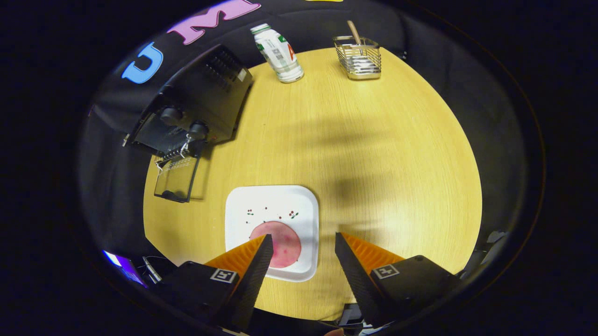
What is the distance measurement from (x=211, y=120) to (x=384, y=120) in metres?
0.292

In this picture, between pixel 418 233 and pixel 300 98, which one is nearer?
pixel 418 233

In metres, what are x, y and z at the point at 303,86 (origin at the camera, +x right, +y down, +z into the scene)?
(0.001, -0.223, 0.285)

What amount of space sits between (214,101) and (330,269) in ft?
1.214

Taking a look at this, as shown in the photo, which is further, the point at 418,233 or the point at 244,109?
the point at 244,109

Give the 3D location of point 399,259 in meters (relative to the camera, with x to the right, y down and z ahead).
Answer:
(0.068, 0.069, 0.075)

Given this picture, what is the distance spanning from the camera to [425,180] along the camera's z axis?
0.161 meters

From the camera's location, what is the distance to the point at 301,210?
0.206 meters

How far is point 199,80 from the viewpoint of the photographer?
0.555 ft

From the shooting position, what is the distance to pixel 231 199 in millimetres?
248

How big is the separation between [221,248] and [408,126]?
16.35 inches

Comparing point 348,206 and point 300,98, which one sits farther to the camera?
point 300,98

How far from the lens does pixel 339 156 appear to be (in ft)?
0.698

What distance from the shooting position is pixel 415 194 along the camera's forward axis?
0.162 meters

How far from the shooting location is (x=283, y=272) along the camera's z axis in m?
0.184

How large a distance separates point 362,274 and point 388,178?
0.497 feet

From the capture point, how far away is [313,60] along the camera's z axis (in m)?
0.315

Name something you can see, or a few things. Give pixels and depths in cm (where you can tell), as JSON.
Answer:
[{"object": "white bottle", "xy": [278, 52]}, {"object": "wooden stick", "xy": [354, 31]}, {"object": "food", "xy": [282, 242], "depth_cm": 19.4}, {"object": "wire rack", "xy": [175, 156]}, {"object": "wire basket", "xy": [359, 58]}, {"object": "white square plate", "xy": [273, 205], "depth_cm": 22.2}]
